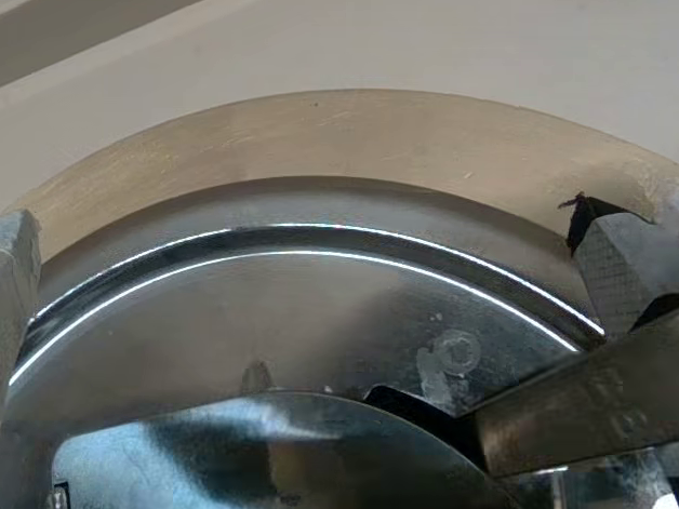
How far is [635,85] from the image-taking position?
174 millimetres

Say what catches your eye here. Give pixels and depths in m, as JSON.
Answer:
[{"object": "lid", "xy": [287, 299], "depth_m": 0.168}]

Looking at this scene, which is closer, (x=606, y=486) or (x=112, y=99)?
(x=606, y=486)

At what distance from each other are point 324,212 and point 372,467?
5.9 cm

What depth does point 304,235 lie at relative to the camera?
16.9cm

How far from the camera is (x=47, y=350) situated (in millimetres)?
178

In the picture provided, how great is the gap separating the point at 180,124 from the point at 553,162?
94 millimetres

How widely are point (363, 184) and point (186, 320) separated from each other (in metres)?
0.06

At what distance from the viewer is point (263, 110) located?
0.595 ft

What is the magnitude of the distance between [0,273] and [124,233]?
0.252ft

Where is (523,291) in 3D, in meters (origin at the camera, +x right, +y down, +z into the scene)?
(0.039, 0.008, 0.156)

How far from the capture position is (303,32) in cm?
19.6

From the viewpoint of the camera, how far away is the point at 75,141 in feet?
0.65

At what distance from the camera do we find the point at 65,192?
0.605 ft

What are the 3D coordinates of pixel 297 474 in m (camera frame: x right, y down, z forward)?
(-0.009, 0.049, 0.155)

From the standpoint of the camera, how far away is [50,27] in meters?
0.20
